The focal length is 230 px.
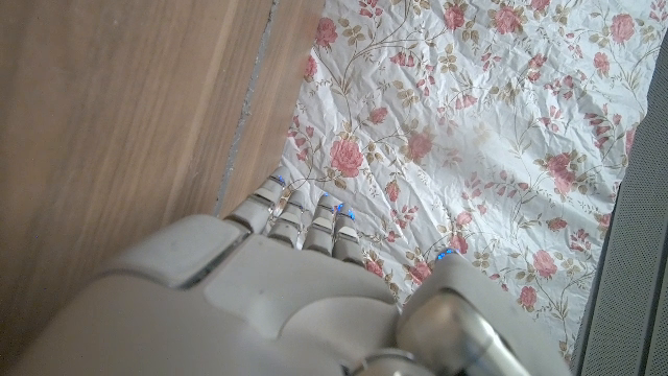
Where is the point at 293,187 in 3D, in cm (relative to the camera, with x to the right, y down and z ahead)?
(-10.0, -1.9, 53.1)

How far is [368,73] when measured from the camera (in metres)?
0.534

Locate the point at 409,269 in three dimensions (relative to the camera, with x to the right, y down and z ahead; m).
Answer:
(0.169, 0.159, 0.549)

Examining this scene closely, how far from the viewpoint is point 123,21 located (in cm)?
10.6

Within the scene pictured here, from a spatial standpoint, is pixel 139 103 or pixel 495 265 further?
pixel 495 265

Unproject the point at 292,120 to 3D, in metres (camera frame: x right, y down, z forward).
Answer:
(-0.102, -0.158, 0.526)

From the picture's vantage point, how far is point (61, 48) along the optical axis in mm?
87

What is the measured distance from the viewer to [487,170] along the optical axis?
21.92 inches

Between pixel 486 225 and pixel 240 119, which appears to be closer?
pixel 240 119

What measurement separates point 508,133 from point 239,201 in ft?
2.023

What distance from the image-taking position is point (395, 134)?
0.547 m

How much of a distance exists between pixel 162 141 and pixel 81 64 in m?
0.058

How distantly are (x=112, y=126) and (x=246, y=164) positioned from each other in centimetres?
20.3

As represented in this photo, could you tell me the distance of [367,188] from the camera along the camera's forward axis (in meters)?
0.541

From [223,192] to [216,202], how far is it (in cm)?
1.5

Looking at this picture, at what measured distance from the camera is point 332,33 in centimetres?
53.5

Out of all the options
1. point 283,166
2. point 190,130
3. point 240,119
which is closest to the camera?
point 190,130

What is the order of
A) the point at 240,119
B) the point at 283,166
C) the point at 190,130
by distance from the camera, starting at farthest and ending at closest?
the point at 283,166, the point at 240,119, the point at 190,130

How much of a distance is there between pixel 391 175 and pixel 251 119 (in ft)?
1.155

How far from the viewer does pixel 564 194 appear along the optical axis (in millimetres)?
576

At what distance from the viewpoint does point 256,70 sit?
26.3 centimetres
